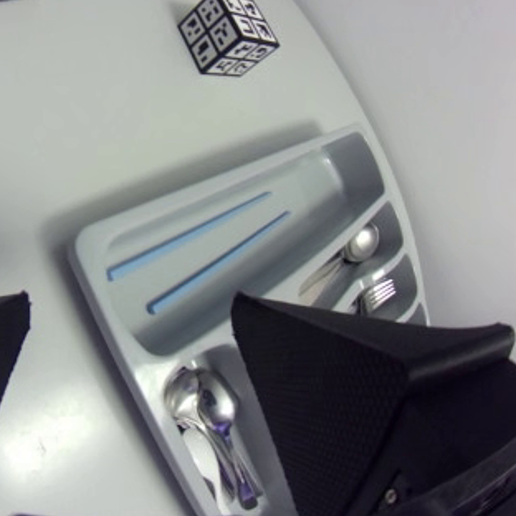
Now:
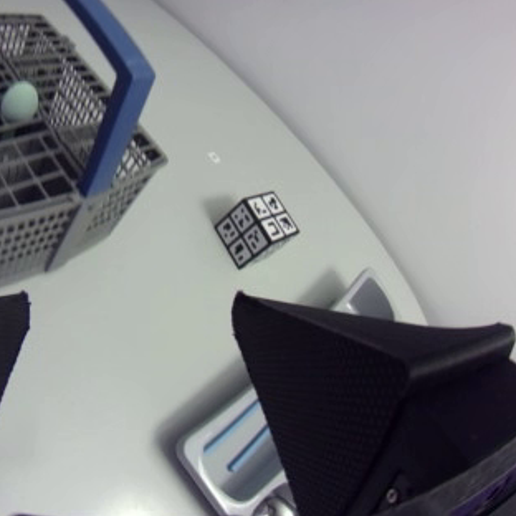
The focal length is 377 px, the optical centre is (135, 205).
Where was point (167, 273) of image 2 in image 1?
[107, 48]
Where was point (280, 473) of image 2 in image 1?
[217, 331]
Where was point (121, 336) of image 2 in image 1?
[28, 94]
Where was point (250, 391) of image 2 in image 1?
[188, 187]
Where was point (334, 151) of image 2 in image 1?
[332, 19]
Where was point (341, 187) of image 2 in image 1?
[335, 60]
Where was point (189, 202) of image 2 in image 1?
out of view
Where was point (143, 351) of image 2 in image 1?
[52, 118]
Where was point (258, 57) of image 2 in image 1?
out of view
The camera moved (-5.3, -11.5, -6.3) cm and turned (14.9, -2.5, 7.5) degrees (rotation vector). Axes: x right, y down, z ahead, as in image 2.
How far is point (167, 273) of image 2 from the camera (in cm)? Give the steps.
Match in image 1: (107, 48)
Lens distortion: too large to triangulate
Depth ≈ 37.2 cm
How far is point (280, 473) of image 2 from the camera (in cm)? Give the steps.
Match in image 1: (217, 331)
Lens distortion: too large to triangulate
Depth ≈ 24.2 cm
